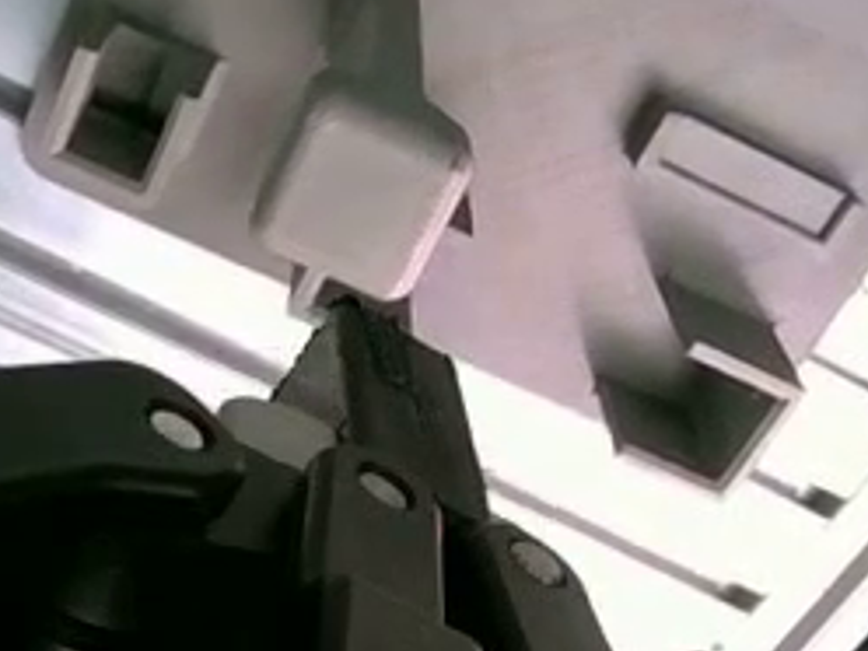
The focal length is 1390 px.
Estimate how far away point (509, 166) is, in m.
0.36
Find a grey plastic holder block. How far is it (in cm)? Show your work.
Location: (708, 428)
Edges: (654, 459), (745, 313)
Apparent size = √((745 - 654)² + (459 - 313)²) = 172 px
Actual size ≈ 4.5 cm
Depth = focal length × actual size / apparent size = 1390 × 4.5 / 172 = 36.4 cm
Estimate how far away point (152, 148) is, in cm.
34.0
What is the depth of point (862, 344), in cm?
38.2
